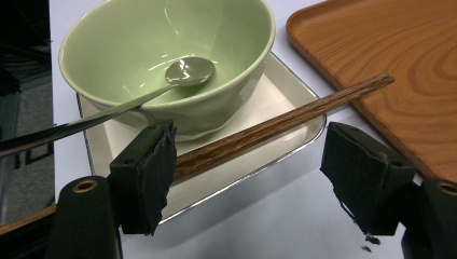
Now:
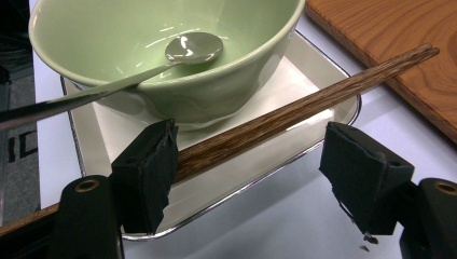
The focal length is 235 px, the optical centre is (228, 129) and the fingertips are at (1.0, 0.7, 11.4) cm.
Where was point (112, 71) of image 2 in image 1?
[120, 90]
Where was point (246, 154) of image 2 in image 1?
[226, 163]
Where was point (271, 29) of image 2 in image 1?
[251, 58]
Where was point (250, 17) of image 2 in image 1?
[237, 47]
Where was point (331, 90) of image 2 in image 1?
[301, 110]
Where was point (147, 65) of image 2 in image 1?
[149, 86]
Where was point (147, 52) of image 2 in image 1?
[149, 74]
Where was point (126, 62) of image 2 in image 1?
[132, 82]
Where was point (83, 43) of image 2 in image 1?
[97, 68]
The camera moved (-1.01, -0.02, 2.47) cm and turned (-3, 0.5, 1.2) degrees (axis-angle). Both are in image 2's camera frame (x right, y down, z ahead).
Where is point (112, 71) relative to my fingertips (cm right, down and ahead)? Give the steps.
In image 1: (120, 90)
Lens distortion: small
Corrected for the turn = (120, 90) rotated by (3, -0.5, -1.2) degrees = (115, 79)
Disparity in y = 79 - 71 = 8 px, too small to triangulate
Depth ≈ 13.6 cm
Right of the camera = (x - centre x) * depth / focal length = (112 - 228) * 13.6 / 235 = -6.7 cm
Down from the camera = (y - centre y) * depth / focal length = (71 - 129) * 13.6 / 235 = -3.4 cm
From the fingertips = (right, down, depth) - fingertips = (-6.7, -3.4, 13.6) - (1.0, 0.7, 11.4) = (-7.7, -4.1, 2.2) cm
Between the fingers? no
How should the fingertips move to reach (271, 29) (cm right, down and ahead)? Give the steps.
In image 1: (251, 58)
Lens distortion: small
Corrected for the turn = (251, 58) rotated by (3, -0.5, -1.2) degrees = (248, 44)
Disparity in x = 248 - 271 = -23 px
Pixels from centre = 248 - 228 = 20 px
Depth = (focal length * move right - pixels from centre * move ahead) / disparity = (235 * (-1.01) - 20 * 2.47) / (-23) = (-237.35 - 49.4) / (-23) = -286.75 / (-23) = 12.5 cm
Right of the camera = (x - centre x) * depth / focal length = (271 - 228) * 12.5 / 235 = 2.3 cm
Down from the camera = (y - centre y) * depth / focal length = (29 - 129) * 12.5 / 235 = -5.3 cm
From the fingertips = (right, down, depth) - fingertips = (2.3, -5.3, 12.5) - (1.0, 0.7, 11.4) = (1.3, -6.0, 1.1) cm
Between the fingers? no
